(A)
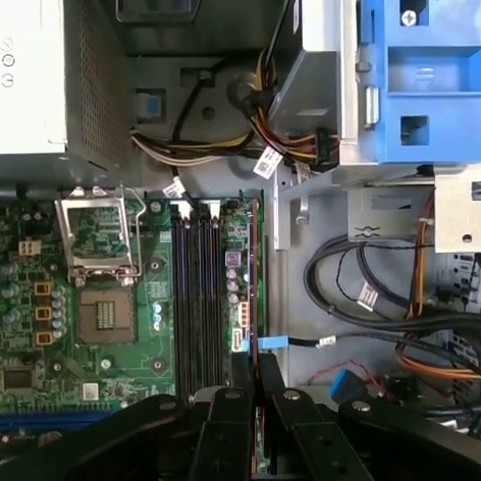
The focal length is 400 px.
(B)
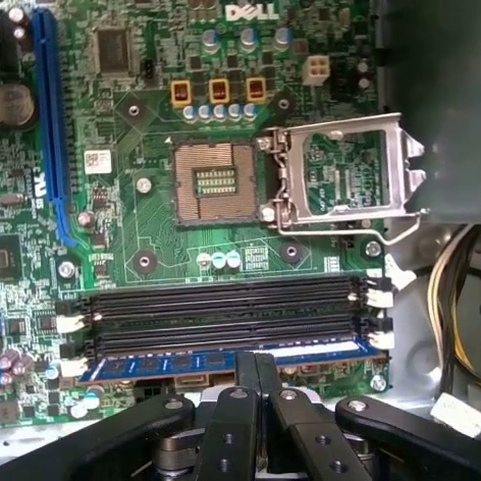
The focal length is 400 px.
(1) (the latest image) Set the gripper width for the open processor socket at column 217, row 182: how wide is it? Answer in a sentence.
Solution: The real-world width of the open processor socket at column 217, row 182 is close to 39 millimetres.
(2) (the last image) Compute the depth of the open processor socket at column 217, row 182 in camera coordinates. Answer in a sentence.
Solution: The distance from the camera to the open processor socket at column 217, row 182 is 202 millimetres.
